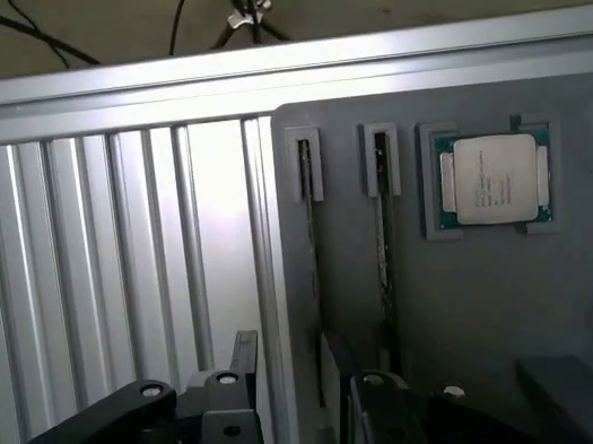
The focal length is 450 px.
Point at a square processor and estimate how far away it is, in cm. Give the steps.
Location: (494, 175)
Edges: (441, 183), (548, 175)
Span in the image = √((548 − 441)² + (183 − 175)²) = 107 px
Actual span ≈ 5.0 cm
Depth = focal length × actual span ÷ span in the image = 450 × 5.0 ÷ 107 = 21.0 cm
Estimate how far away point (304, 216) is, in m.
0.237
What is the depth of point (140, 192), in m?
0.257
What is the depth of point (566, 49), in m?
0.224
